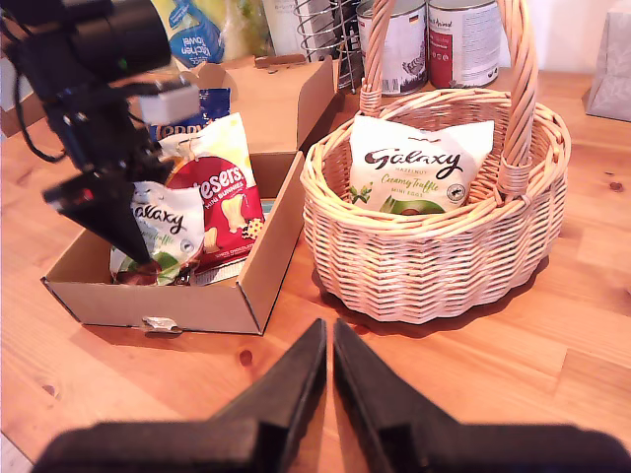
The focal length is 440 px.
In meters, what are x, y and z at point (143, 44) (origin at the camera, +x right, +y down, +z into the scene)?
(-0.140, -0.153, 0.353)

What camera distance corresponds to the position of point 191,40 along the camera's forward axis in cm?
82.2

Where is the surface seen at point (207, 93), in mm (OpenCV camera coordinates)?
(-128, -163, 500)

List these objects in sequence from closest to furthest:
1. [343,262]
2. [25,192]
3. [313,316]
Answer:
[343,262] → [313,316] → [25,192]

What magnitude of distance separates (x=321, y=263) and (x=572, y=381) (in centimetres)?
19.9

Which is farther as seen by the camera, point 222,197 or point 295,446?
point 222,197

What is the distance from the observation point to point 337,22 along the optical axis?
722 millimetres

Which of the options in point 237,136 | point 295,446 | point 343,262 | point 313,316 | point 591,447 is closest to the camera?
point 591,447

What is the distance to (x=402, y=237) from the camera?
0.956 feet

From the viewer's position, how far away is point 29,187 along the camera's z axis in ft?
2.27

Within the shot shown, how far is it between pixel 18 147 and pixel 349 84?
61.2 cm

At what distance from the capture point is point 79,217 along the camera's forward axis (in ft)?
1.20

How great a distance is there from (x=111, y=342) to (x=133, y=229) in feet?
0.39

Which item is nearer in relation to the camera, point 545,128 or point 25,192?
point 545,128

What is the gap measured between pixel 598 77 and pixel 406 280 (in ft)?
1.29

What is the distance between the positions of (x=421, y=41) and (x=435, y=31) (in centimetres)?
2.7

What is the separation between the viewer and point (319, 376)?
106mm

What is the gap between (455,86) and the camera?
0.65 meters

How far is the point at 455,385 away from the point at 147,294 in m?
0.26

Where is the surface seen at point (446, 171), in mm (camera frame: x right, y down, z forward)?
(91, -49, 329)

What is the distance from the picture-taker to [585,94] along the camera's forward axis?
586 millimetres

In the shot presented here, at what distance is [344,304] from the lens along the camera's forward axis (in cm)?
40.4

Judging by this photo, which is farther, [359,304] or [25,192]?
[25,192]
